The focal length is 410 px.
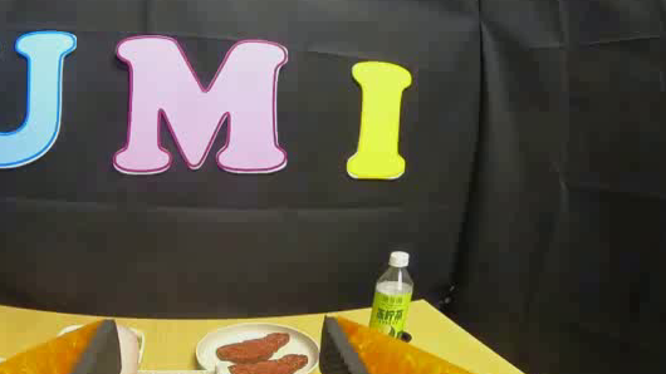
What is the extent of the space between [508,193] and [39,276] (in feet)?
3.643

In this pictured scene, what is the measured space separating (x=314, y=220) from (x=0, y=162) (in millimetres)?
660

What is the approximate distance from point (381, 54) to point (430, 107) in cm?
19.1

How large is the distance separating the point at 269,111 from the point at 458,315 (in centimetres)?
84.8

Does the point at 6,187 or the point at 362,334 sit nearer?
the point at 362,334

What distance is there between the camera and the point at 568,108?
86.7 cm

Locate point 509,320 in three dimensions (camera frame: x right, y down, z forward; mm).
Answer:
(496, 407, 985)

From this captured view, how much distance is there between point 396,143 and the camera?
3.098 feet

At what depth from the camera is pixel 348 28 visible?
0.852 m

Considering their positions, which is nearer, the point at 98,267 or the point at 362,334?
the point at 362,334

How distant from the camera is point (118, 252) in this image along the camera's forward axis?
2.350 ft

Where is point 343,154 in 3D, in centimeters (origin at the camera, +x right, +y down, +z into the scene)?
(2.4, -7.8, 88.9)

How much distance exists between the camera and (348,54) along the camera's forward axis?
2.824 feet

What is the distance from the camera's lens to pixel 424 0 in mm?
926

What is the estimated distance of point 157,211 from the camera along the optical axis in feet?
2.425

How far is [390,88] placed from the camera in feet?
3.005

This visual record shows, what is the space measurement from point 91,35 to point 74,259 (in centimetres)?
51.2

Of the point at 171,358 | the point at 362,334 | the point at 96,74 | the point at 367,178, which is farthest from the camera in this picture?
the point at 367,178

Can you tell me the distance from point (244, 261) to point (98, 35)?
602 mm

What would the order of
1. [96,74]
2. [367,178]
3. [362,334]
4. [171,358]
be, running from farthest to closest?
[367,178] → [96,74] → [171,358] → [362,334]

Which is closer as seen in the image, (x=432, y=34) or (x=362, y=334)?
(x=362, y=334)

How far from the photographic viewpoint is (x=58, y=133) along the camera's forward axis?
63.6 cm

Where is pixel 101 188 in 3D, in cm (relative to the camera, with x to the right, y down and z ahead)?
(-43.2, 1.0, 68.7)
